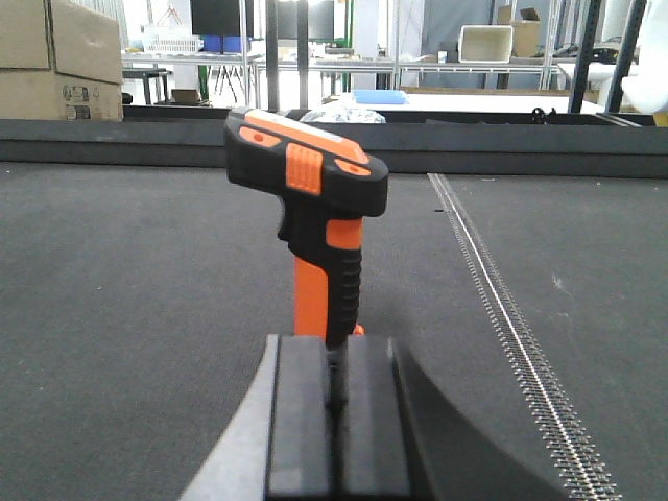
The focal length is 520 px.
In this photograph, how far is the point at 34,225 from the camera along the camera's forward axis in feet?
2.13

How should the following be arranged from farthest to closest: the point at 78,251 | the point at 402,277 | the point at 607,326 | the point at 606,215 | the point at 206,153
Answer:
the point at 206,153, the point at 606,215, the point at 78,251, the point at 402,277, the point at 607,326

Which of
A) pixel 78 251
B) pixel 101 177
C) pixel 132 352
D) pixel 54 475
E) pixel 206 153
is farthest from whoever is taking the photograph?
pixel 206 153

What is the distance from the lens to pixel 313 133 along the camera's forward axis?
12.66 inches

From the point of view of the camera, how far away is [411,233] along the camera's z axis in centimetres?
63.8

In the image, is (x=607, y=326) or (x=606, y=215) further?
(x=606, y=215)

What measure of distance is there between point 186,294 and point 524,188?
58.3 centimetres

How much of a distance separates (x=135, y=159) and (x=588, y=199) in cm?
76.8

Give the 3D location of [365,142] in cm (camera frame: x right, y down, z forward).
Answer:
(6.1, -16.6, 91.1)

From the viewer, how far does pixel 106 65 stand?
1121 mm

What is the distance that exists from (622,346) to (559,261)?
6.47 inches

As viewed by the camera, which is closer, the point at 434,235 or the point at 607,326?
the point at 607,326

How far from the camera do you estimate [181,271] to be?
0.52 metres

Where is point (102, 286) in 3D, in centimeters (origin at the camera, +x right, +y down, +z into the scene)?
(-21.8, 4.8, 49.4)

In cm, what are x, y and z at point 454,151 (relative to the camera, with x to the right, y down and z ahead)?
(21.6, -14.8, 90.3)

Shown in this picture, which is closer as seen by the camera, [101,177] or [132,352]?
[132,352]

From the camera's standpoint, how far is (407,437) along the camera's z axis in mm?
92

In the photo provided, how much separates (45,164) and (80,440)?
2.576 feet

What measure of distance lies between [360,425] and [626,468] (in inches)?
11.01

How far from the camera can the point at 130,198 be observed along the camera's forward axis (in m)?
0.76

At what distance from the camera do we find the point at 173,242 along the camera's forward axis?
0.60 metres

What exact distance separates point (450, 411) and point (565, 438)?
268 millimetres

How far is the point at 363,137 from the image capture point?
2.972ft
